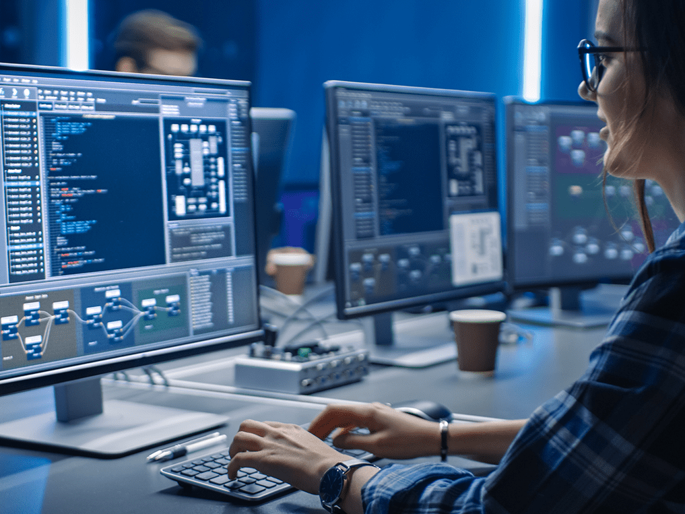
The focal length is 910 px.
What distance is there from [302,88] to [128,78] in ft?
9.19

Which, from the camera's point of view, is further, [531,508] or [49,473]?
[49,473]

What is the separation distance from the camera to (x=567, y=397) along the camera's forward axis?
0.79 m

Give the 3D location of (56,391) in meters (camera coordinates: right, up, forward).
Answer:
(-0.41, -0.19, 1.33)

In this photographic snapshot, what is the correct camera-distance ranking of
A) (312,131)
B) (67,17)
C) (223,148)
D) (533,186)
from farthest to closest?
1. (312,131)
2. (67,17)
3. (533,186)
4. (223,148)

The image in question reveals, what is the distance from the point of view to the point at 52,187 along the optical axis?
119 centimetres

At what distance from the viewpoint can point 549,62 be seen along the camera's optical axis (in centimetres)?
504

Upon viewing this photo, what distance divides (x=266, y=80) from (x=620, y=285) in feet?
6.10

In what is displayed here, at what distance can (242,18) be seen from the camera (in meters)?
3.79

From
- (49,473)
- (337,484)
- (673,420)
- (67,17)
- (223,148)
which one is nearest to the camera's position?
(673,420)

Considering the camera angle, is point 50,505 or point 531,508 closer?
point 531,508

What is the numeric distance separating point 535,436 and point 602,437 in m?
0.06

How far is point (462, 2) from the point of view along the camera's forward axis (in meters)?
4.70

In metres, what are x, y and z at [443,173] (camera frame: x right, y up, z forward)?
(0.22, 0.18, 1.94)

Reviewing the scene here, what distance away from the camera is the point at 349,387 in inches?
63.9

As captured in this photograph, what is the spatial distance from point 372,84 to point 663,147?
2.99ft

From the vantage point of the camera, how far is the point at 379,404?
1216 millimetres

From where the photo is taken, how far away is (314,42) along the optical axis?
4055mm

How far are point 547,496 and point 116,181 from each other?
757 mm

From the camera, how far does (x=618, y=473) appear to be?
2.47 feet

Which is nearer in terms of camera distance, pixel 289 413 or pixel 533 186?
pixel 289 413

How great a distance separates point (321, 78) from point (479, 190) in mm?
2225

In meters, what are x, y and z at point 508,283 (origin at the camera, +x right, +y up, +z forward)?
(0.39, -0.06, 2.11)
